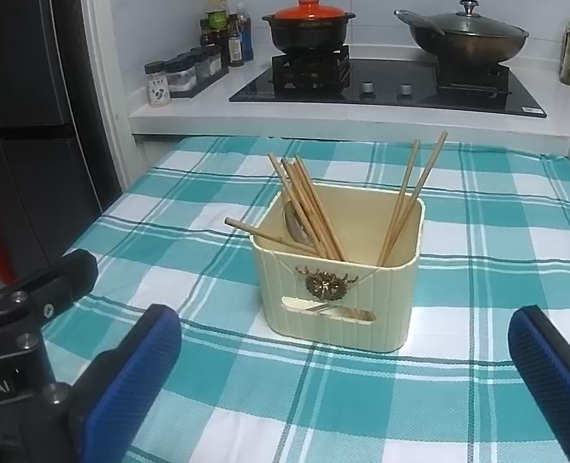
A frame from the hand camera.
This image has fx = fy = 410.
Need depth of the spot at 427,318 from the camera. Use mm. 431 millimetres or so.
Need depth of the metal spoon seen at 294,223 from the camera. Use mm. 461 millimetres or so.
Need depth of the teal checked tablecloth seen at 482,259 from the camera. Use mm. 489 millimetres or so.
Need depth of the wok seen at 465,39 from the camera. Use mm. 757 millimetres or so.
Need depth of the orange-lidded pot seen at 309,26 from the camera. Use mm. 901 millimetres or so.
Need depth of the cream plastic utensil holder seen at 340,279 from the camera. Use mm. 356 millimetres or so.
